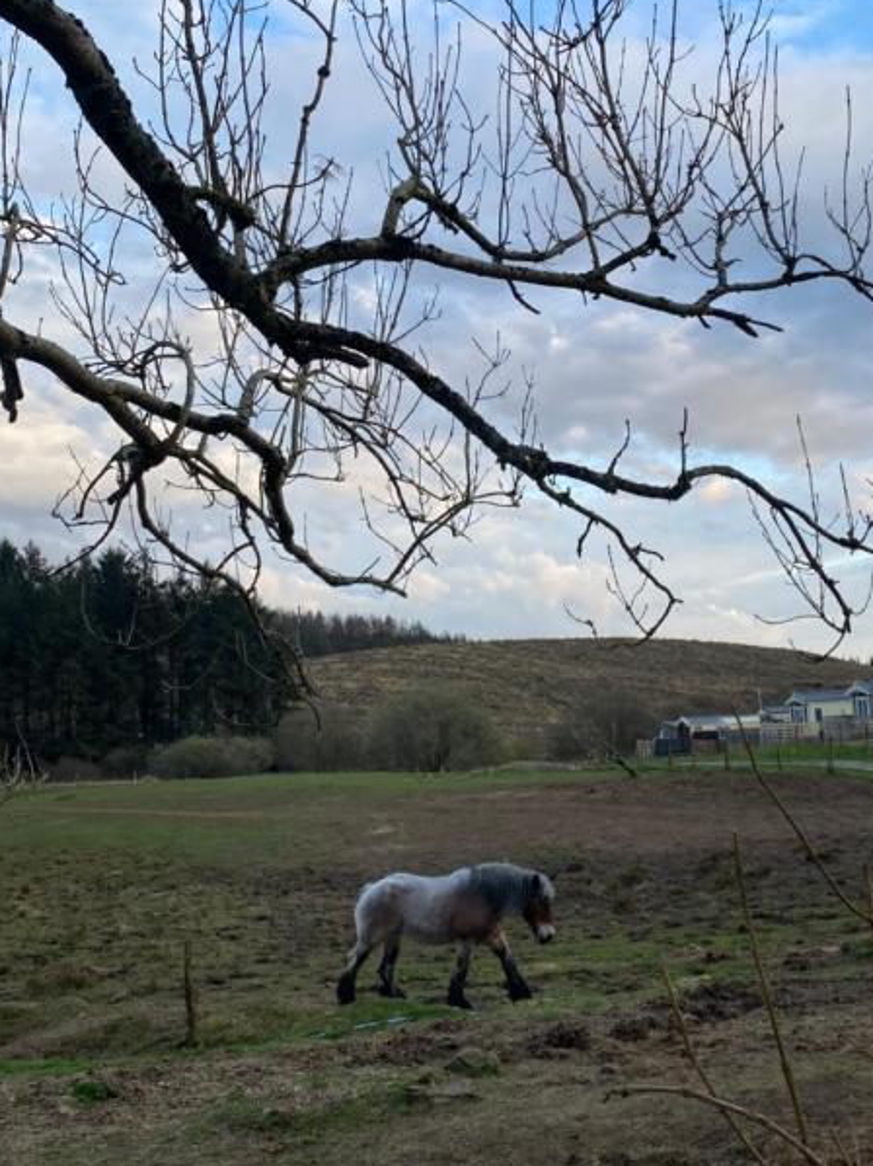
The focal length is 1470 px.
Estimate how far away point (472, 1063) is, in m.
9.266
